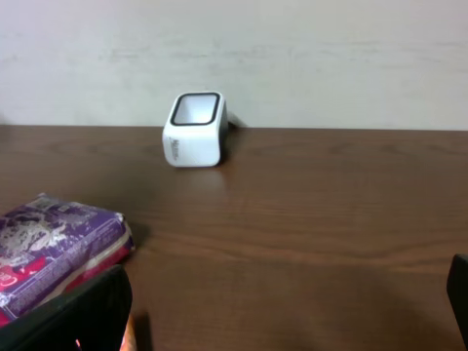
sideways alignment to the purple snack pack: 20.8 cm to the left.
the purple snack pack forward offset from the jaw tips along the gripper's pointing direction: 14.7 cm.
